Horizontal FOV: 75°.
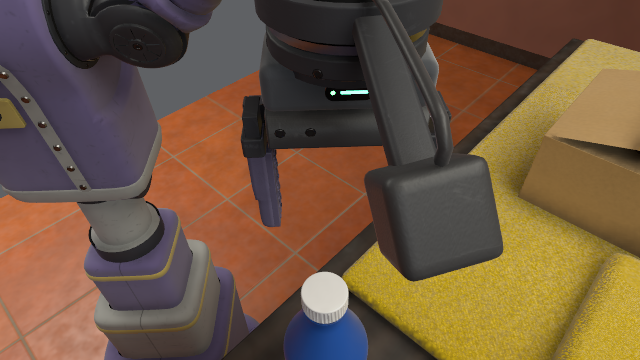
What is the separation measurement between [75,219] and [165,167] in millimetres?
459

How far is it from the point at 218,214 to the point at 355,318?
5.158 ft

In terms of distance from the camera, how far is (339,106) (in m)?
0.167

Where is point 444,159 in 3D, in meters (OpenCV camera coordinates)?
(0.026, -0.004, 0.086)

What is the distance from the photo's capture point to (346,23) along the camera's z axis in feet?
0.422

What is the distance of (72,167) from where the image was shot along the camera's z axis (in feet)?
1.738

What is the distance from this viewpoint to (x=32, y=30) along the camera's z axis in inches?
15.35

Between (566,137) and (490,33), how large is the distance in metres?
2.518

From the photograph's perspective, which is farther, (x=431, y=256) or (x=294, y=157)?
(x=294, y=157)

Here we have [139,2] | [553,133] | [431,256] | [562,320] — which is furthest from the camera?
[553,133]

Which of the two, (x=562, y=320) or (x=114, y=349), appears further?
(x=114, y=349)

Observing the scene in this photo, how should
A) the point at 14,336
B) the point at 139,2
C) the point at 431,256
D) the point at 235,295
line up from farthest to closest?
the point at 14,336
the point at 235,295
the point at 139,2
the point at 431,256

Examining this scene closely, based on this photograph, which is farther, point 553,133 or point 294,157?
point 294,157

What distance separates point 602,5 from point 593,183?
226.2 centimetres

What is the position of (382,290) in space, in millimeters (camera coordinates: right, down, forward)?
(87, 153, 578)

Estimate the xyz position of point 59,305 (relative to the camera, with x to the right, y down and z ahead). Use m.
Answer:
(-0.967, 0.466, 1.546)

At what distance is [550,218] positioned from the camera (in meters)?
0.666

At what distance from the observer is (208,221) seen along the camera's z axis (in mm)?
1828

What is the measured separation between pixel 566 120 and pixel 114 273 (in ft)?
2.532

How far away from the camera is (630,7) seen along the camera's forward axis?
2206 mm

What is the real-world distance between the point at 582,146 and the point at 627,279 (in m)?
0.185

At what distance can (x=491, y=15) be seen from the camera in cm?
273.1

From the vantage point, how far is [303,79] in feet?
0.509
